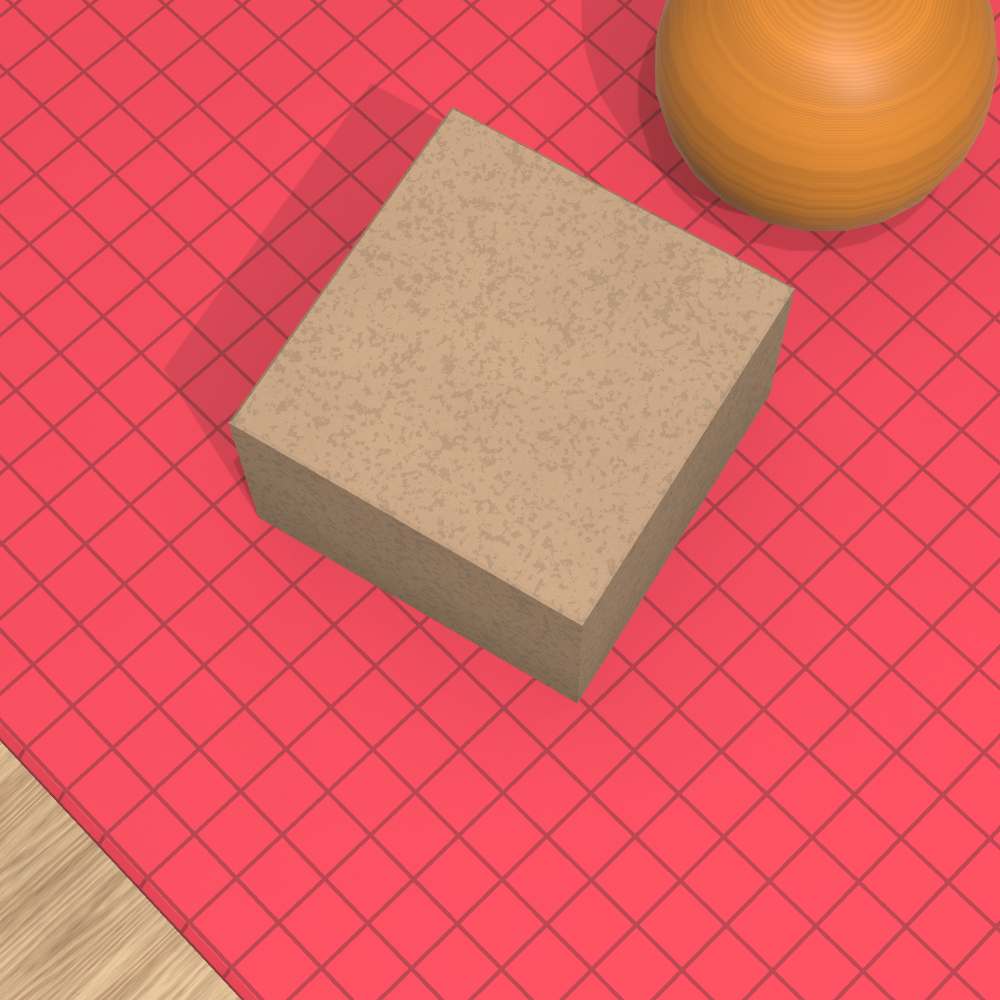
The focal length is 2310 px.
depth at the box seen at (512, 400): 502 millimeters
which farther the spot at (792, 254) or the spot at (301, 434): the spot at (792, 254)
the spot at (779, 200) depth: 542 millimeters
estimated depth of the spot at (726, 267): 513 millimeters
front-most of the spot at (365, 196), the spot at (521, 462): the spot at (521, 462)
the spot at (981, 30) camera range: 534 millimeters
